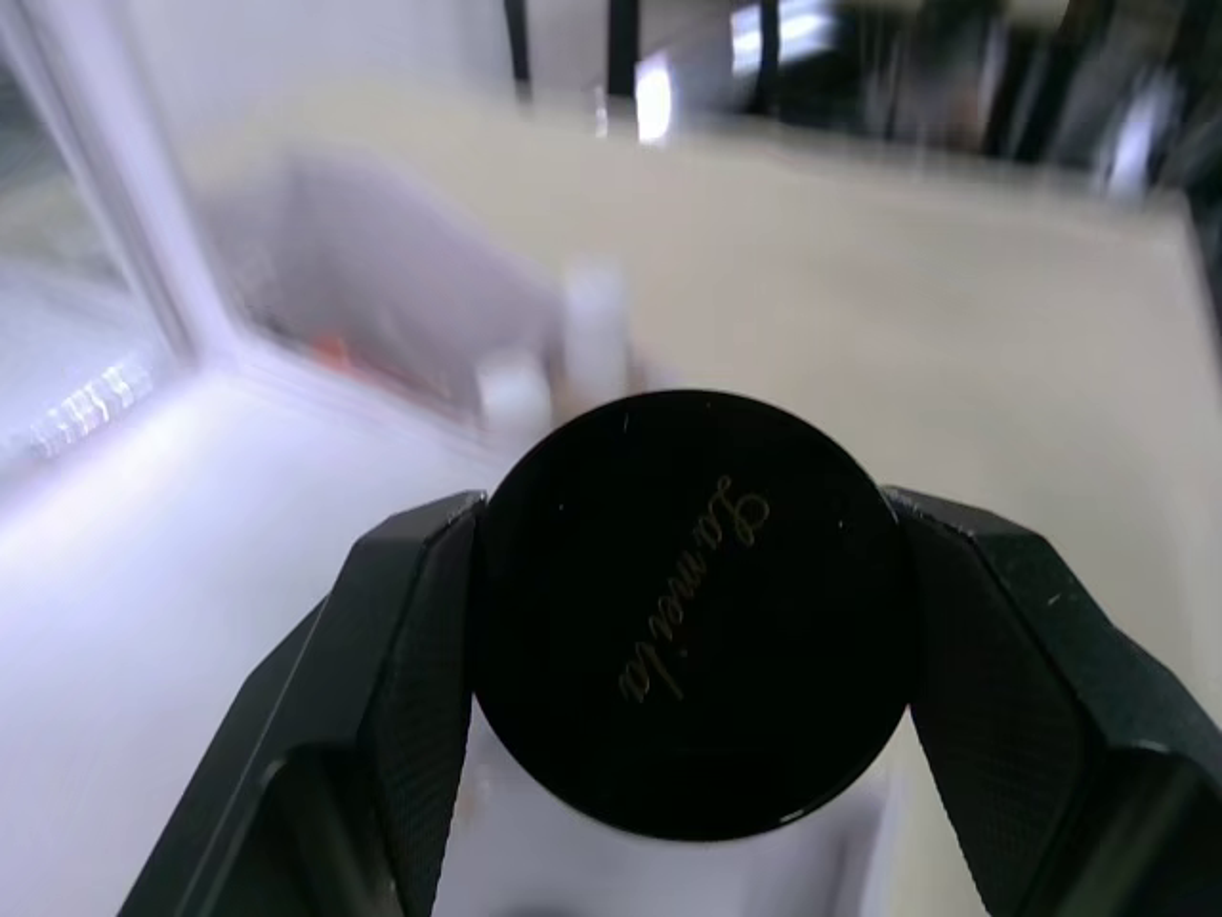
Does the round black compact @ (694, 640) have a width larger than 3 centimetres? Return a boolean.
True
